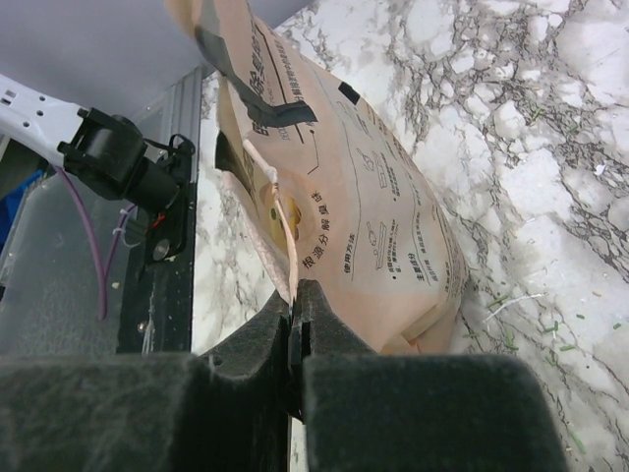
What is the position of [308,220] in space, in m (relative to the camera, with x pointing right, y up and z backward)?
(-0.003, 0.007, -0.157)

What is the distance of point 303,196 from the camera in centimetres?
15.9

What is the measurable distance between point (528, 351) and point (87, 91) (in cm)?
80.1

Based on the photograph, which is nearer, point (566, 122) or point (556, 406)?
point (556, 406)

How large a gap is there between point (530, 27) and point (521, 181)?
166 mm

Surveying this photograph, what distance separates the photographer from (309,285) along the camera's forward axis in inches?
5.24

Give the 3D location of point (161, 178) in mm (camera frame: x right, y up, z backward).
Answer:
(-205, 79, -512)

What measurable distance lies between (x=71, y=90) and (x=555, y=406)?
2.767ft

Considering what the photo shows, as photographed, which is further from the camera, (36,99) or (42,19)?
(42,19)

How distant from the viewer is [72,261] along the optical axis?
25.15 inches

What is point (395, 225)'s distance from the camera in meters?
0.201

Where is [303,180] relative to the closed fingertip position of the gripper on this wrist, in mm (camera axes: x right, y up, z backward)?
(1, 42, -13)

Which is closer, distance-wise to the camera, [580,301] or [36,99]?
[580,301]

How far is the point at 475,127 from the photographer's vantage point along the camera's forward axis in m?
0.340

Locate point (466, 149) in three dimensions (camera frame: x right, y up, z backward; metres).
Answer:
(0.130, 0.076, -0.335)

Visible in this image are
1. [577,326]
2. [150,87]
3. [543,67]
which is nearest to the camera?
[577,326]

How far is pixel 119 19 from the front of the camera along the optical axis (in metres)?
0.611

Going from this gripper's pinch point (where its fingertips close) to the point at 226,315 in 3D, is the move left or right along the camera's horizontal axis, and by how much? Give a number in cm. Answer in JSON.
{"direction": "left", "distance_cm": 8.6}

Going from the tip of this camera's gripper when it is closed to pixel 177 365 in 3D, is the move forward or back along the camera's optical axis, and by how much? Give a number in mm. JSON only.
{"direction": "back", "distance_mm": 115}

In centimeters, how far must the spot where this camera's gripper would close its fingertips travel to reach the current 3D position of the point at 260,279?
25.5

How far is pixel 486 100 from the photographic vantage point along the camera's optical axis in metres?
0.345

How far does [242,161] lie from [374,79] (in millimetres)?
338

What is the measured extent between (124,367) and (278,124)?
0.463ft

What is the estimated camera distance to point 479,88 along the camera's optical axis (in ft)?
1.165

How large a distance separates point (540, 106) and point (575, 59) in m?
0.050

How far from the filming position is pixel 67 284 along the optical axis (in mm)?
614

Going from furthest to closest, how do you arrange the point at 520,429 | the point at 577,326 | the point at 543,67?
the point at 543,67, the point at 577,326, the point at 520,429
